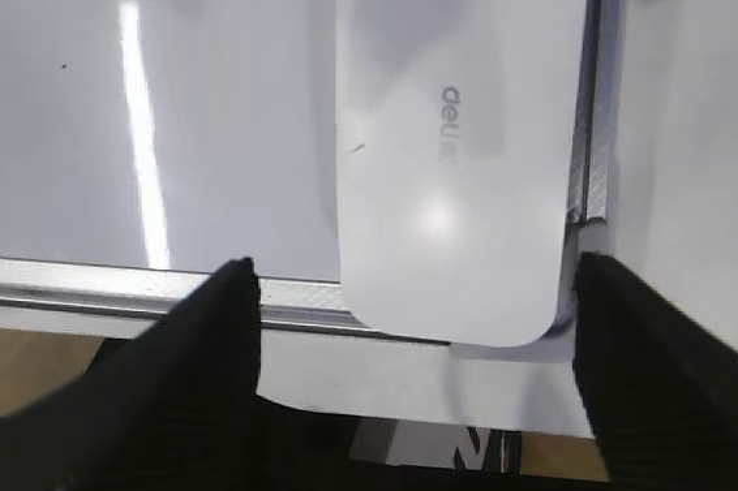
Are the gripper and the eraser located at column 458, row 110 aligned to within 5 cm? Format: JSON

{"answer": true}

How far should the end effector advance along its axis to be level with the eraser located at column 458, row 110? [centimeters] Round it. Format: JSON

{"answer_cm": 5}

